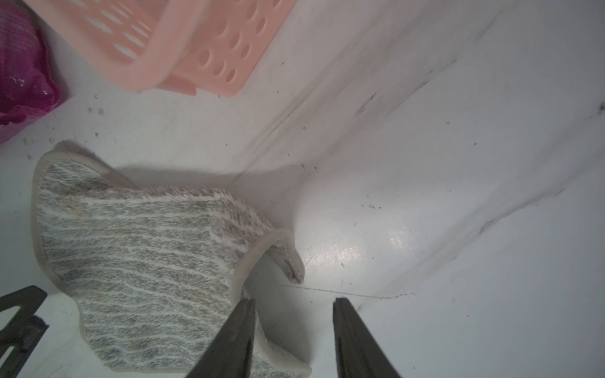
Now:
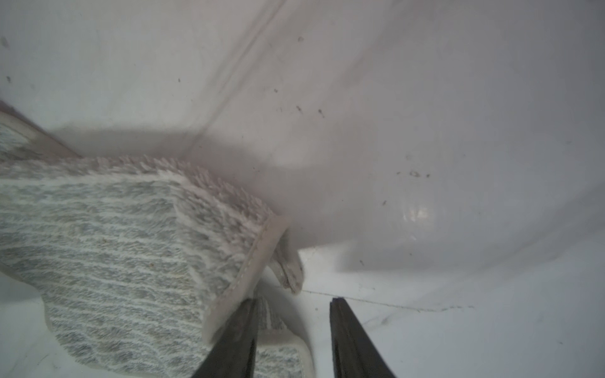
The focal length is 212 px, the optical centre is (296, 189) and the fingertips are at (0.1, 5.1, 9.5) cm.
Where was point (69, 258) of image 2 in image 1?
[111, 266]
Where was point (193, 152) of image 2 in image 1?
[231, 188]
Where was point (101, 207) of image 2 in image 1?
[160, 222]
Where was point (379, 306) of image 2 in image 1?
[355, 296]
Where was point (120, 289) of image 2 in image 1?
[147, 296]
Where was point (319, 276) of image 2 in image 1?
[314, 276]
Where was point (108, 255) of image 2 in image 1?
[145, 264]
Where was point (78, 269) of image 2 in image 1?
[117, 276]
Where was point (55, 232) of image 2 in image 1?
[107, 244]
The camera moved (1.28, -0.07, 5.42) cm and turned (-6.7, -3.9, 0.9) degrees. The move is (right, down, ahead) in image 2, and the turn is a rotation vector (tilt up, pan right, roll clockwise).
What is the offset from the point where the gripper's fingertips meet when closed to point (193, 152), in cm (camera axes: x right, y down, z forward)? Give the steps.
Same point in image 1: (231, 188)
Lens distortion: small
Without the rotation = (231, 188) rotated by (6.7, 3.9, -0.9) degrees = (246, 164)
Shift in x = 246 - 193 = 53 px
Pixels from centre = 246 - 296 = -50 px
Depth = (focal length × move right - pixels from centre × move ahead) / shift = (212 × 1.28 - (-50) × 5.42) / 53 = (271.36 - (-271)) / 53 = 542.36 / 53 = 10.2 cm
Right of the camera ≈ -4.9 cm
Down from the camera ≈ -1.6 cm
From the fingertips = (right, down, depth) - fingertips = (-4.9, -1.6, 10.2) - (0.1, 5.1, 9.5) = (-5.0, -6.7, 0.7) cm
Between the fingers? no
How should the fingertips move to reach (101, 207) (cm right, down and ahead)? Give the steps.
Same point in image 1: (160, 222)
Lens distortion: small
Without the rotation = (160, 222) rotated by (6.7, 3.9, -0.9) degrees = (181, 198)
Shift in x = 181 - 101 = 80 px
Pixels from centre = 181 - 296 = -115 px
Depth = (focal length × move right - pixels from centre × move ahead) / shift = (212 × 1.28 - (-115) × 5.42) / 80 = (271.36 - (-623.3)) / 80 = 894.66 / 80 = 11.2 cm
Right of the camera = (x - centre x) × depth / focal length = (101 - 296) × 11.2 / 212 = -10.3 cm
Down from the camera = (y - centre y) × depth / focal length = (207 - 189) × 11.2 / 212 = 1.0 cm
From the fingertips = (right, down, depth) - fingertips = (-10.3, 1.0, 11.2) - (0.1, 5.1, 9.5) = (-10.4, -4.1, 1.7) cm
Between the fingers? no
